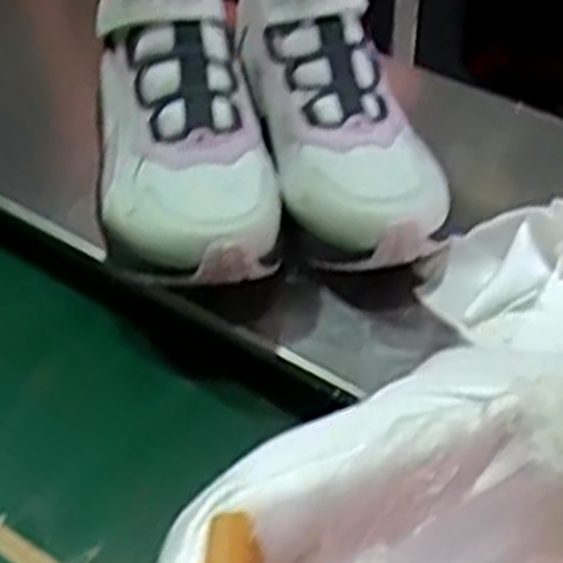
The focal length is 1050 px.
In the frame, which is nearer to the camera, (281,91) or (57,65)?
(281,91)

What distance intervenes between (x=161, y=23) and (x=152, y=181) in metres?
0.084

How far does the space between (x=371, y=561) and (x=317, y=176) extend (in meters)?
0.377

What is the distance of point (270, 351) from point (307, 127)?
0.117 m

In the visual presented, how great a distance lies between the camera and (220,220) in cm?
49.5

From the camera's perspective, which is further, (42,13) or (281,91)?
(42,13)

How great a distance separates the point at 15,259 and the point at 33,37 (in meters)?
0.635

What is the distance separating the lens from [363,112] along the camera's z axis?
1.797ft

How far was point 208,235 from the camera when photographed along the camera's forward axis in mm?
496

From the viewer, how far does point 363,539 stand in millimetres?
164

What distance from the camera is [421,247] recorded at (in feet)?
1.686

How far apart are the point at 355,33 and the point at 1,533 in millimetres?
305

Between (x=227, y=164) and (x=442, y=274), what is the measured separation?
0.409 feet

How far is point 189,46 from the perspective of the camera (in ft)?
1.765

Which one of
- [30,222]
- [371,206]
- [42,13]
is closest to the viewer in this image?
[371,206]

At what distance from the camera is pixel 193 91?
534mm

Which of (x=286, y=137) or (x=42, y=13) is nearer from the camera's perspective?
(x=286, y=137)

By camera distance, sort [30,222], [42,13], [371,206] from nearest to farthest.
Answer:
[371,206]
[30,222]
[42,13]

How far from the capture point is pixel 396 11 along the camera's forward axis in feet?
6.375

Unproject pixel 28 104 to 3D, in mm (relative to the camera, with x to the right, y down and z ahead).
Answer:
(-290, -202, 1230)

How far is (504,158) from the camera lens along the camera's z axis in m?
0.751

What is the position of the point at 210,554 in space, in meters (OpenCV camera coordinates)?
(-0.010, 0.039, 0.148)

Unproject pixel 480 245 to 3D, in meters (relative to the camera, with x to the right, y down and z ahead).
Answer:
(0.103, -0.018, 0.542)
